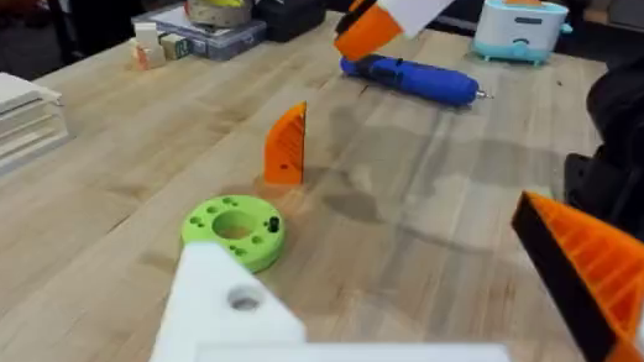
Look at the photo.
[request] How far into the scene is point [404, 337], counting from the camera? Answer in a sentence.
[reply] I'd say 33.4 centimetres.
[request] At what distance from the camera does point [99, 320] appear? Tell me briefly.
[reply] Maybe 32.3 centimetres.
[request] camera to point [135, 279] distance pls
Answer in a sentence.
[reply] I'd estimate 35.5 centimetres.
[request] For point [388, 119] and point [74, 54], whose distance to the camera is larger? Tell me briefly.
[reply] point [74, 54]
